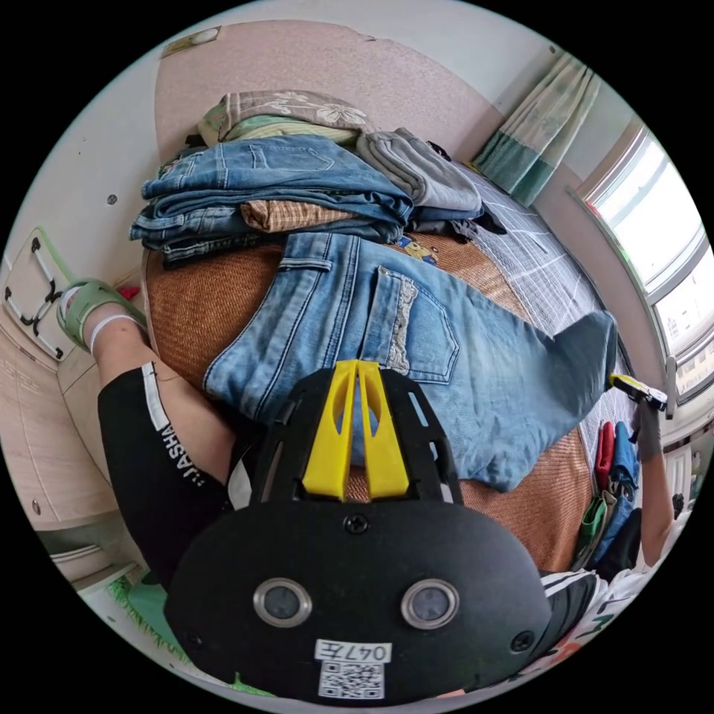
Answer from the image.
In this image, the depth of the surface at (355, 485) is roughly 30.4 cm.
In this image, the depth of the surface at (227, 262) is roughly 36.3 cm.
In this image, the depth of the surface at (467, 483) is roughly 35.3 cm.
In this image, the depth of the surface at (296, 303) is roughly 33.0 cm.
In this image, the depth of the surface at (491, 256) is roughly 67.7 cm.
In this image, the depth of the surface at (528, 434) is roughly 44.2 cm.
